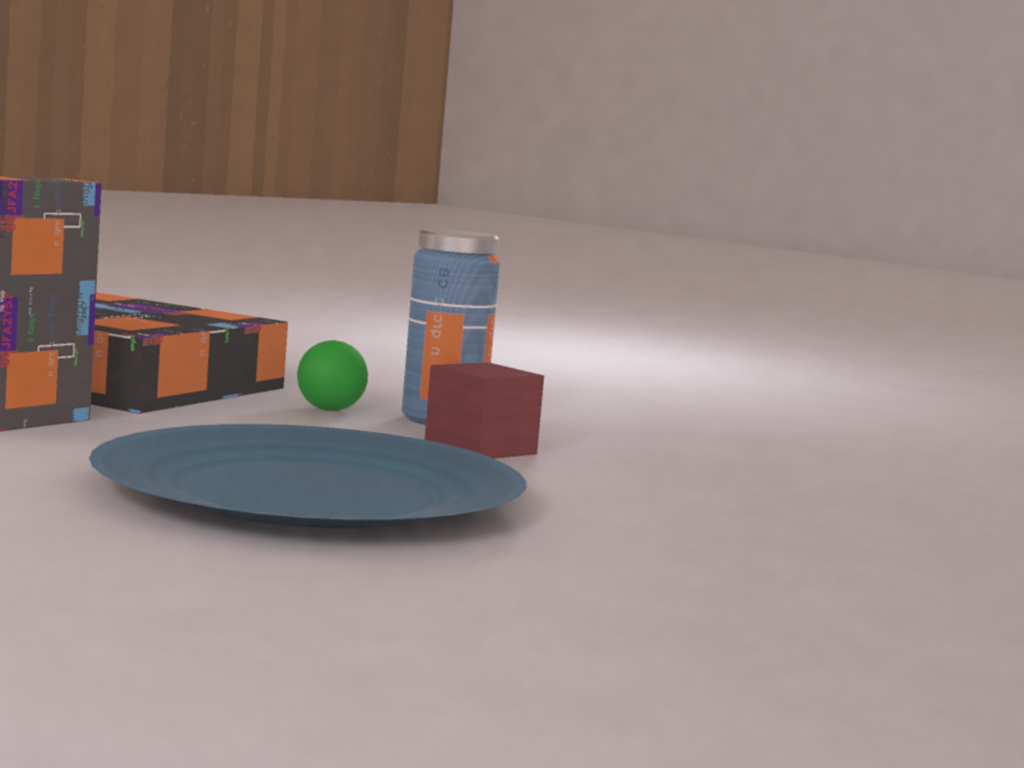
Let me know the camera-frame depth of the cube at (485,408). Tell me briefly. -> About 113.9 centimeters from the camera.
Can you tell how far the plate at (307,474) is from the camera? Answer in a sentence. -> The plate at (307,474) sits about 102.9 centimeters away.
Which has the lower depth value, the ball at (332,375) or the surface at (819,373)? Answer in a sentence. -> The ball at (332,375) sits closer.
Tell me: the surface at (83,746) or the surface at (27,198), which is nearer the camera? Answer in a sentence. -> The closer one is the surface at (83,746).
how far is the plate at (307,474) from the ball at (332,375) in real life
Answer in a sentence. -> They're about 23.6 centimeters apart.
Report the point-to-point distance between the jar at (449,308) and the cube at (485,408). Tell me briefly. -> About 12.9 centimeters apart.
